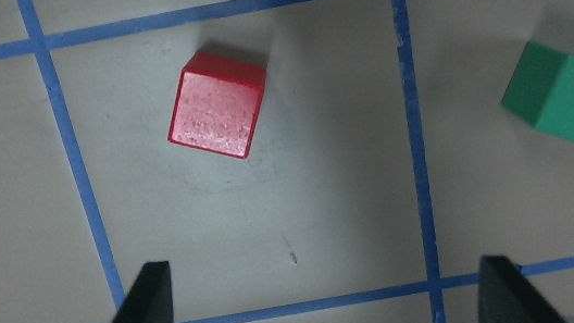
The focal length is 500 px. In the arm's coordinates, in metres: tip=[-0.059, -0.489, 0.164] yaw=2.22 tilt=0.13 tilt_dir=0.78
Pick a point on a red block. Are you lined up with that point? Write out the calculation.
Red block: pixel (220, 89)
Going straight down, the gripper lands at: (297, 105)
Offset right in the image ~ -0.047 m
Offset up in the image ~ 0.024 m
Image right, in the arm's axes = (cos(yaw), sin(yaw)) = (cos(2.22), sin(2.22)) = (-0.605, 0.797)
Image up, in the arm's axes = (-sin(yaw), cos(yaw)) = (-0.797, -0.605)
Move = offset right * image right + offset up * image up = -0.047 * (-0.605, 0.797) + 0.024 * (-0.797, -0.605) = (0.009, -0.052) m
Goal = tip + move = (-0.059, -0.489) + (0.009, -0.052) = (-0.050, -0.541) m
Length of the move = sqrt(0.009**2 + (-0.052)**2) = 0.053 m
Lined up (within 0.02 m)? 0.053 >= 0.02, so no
